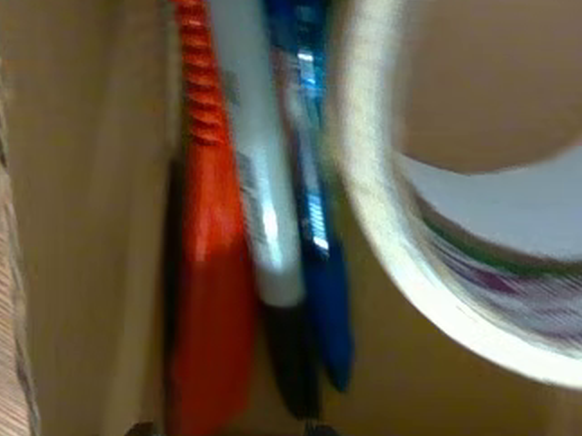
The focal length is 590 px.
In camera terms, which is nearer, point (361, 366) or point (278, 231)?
point (278, 231)

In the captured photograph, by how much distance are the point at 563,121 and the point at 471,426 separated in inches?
3.94

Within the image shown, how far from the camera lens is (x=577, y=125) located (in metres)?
0.16

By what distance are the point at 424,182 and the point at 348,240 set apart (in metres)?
0.03

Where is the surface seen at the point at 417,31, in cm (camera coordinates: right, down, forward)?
(3.0, -4.5, 14.7)

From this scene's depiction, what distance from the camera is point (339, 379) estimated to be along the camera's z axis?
0.18m

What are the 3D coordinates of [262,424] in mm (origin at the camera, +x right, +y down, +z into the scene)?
(-10, 66, 184)

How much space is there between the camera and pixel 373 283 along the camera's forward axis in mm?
172

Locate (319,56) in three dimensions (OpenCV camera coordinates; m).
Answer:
(0.006, -0.037, 0.137)

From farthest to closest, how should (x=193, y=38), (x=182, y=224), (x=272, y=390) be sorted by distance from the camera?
(x=272, y=390) > (x=182, y=224) > (x=193, y=38)

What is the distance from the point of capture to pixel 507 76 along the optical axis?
0.15 m

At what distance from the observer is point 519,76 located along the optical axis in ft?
0.50

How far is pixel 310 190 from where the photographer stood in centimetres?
14.7

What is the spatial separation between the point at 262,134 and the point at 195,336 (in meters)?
0.06

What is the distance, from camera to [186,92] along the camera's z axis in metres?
0.14

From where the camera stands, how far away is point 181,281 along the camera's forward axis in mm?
157

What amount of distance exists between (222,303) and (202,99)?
0.06m

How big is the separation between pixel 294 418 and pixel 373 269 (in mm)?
55

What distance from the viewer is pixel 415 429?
7.62 inches

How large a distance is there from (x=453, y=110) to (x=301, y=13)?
4.8 cm

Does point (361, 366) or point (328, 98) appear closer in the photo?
point (328, 98)

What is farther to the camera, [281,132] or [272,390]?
[272,390]

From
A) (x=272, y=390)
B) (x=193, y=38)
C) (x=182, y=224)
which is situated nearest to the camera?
(x=193, y=38)
